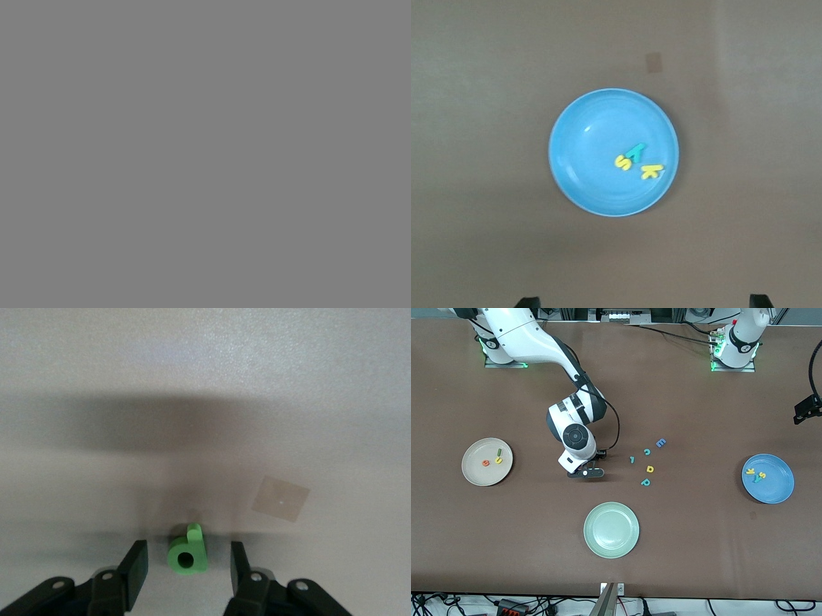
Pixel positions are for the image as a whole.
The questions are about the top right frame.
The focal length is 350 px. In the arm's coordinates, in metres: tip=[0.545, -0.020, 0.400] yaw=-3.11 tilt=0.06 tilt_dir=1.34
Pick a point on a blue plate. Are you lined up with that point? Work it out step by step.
Blue plate: at (580, 156)
Going straight down, the gripper lands at: (666, 173)
Gap right in the picture ≈ -0.135 m
Gap up in the picture ≈ 0.028 m
Picture right, in the arm's axes = (cos(yaw), sin(yaw)) = (cos(-3.11), sin(-3.11)) = (-1.000, -0.032)
Picture up, in the arm's axes = (-sin(yaw), cos(yaw)) = (0.032, -1.000)
Move = gap right × picture right + gap up × picture up = -0.135 × (-1.000, -0.032) + 0.028 × (0.032, -1.000) = (0.136, -0.024) m
Goal = tip + move = (0.545, -0.020) + (0.136, -0.024) = (0.681, -0.044) m
Length of the move = √(0.136² + (-0.024)²) = 0.138 m
Lined up (within 0.02 m)? 0.138 ≥ 0.02, so no
